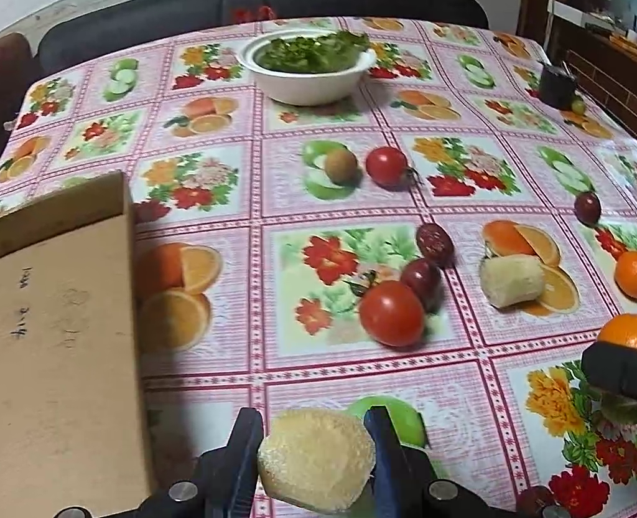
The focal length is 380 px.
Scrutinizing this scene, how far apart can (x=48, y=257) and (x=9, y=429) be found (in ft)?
0.463

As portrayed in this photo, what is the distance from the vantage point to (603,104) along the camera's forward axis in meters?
0.910

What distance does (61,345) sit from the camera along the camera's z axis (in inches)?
7.52

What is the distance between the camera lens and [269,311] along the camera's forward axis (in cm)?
21.6

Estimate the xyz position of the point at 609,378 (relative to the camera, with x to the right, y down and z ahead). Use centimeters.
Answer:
(11.0, 3.9, 10.8)

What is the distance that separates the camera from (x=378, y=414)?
10.9cm

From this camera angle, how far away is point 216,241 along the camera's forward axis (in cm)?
25.7

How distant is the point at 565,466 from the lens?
5.64 inches

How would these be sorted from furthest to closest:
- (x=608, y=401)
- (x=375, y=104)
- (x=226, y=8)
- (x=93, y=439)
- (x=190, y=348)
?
(x=226, y=8) > (x=375, y=104) > (x=190, y=348) > (x=93, y=439) > (x=608, y=401)

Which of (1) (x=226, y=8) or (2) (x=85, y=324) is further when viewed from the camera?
(1) (x=226, y=8)

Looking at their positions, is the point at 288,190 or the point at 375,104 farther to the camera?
the point at 375,104

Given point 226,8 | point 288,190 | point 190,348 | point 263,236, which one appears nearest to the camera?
point 190,348

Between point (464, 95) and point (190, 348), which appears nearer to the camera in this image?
point (190, 348)

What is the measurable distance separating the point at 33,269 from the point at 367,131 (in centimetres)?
31.6

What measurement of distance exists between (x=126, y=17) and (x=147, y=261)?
1467 mm

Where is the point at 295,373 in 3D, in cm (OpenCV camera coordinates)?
(-1.2, 5.8, 18.9)

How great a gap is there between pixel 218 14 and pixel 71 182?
1.221 metres

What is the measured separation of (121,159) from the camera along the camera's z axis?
0.340m

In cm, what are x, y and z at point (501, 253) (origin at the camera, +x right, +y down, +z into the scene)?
(12.7, -0.7, 24.7)

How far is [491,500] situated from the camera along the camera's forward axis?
0.449 feet

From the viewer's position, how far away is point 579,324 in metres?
0.205

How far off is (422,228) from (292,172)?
12.3 cm

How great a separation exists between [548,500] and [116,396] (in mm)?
222
